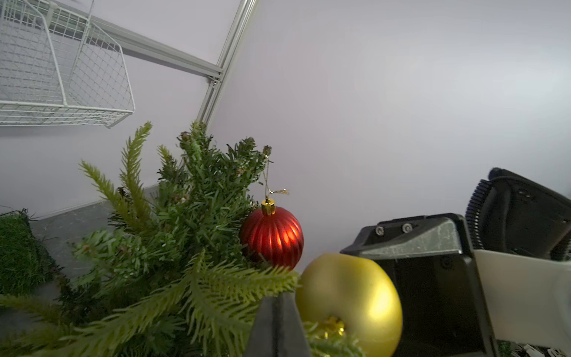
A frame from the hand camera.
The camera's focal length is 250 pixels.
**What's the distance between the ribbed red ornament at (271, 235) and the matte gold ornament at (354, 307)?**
9.6 centimetres

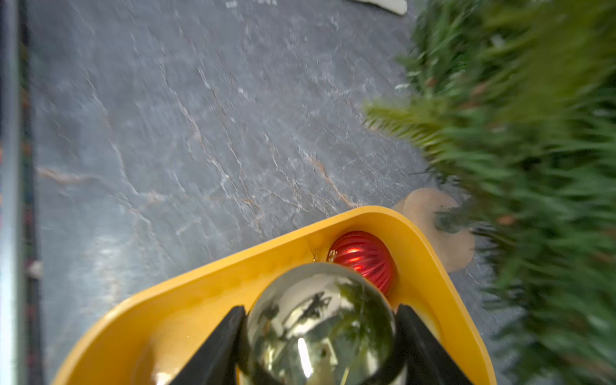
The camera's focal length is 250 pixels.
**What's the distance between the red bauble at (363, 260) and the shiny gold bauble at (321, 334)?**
13.4 centimetres

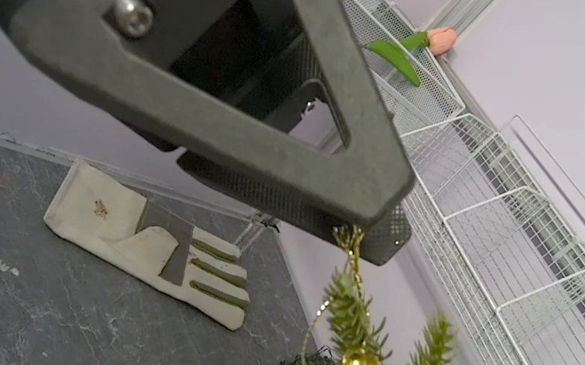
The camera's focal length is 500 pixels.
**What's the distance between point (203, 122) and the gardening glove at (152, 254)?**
58.3 centimetres

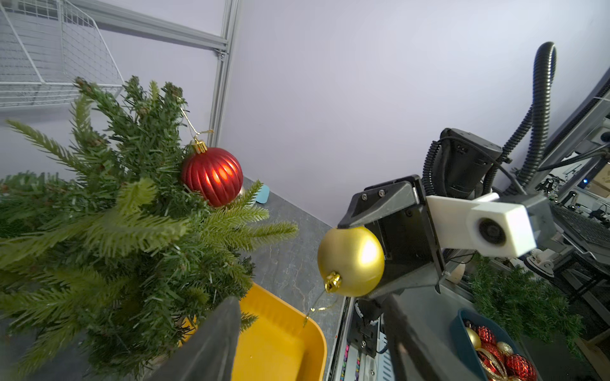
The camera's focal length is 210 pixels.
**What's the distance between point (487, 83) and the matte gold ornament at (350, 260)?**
69.4 centimetres

